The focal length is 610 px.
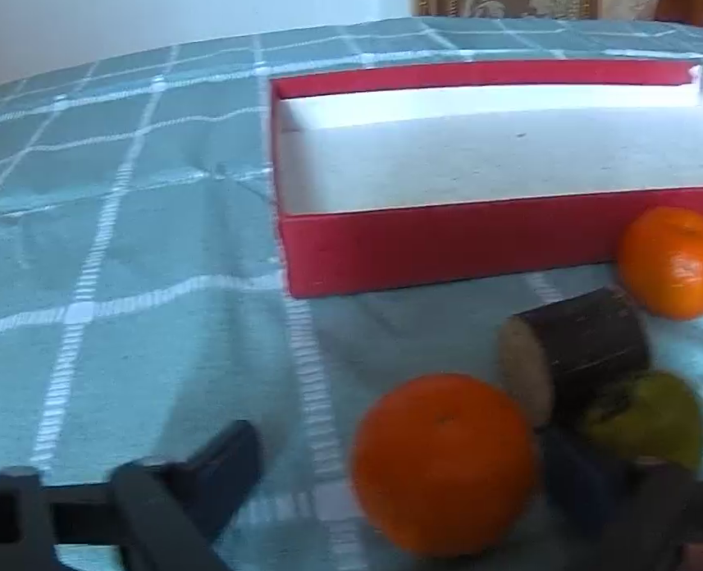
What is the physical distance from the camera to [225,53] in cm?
56.8

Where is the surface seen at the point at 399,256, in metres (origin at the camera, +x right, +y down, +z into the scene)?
(0.017, -0.010, 0.216)

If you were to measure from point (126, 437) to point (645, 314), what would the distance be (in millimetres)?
181

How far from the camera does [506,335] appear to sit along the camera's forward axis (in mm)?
174

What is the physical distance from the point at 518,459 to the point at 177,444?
0.099 metres

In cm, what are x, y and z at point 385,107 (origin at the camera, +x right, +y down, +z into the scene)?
(2.0, -11.0, 36.8)

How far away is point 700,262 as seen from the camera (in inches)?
7.30

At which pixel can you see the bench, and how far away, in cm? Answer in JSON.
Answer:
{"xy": [9, 256], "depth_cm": 26.8}

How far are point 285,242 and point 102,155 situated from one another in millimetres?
220

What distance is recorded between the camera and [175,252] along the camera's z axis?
259mm

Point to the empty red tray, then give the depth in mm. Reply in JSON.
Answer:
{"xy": [444, 248], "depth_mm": 216}

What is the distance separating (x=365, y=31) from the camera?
60.6cm

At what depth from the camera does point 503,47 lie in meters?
0.544

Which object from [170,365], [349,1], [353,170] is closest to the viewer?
[170,365]

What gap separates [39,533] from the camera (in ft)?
0.245

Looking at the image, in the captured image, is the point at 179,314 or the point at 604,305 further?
the point at 179,314

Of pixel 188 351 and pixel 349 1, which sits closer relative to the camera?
pixel 188 351

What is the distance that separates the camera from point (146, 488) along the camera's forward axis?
0.090m

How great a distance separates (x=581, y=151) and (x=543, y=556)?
254mm
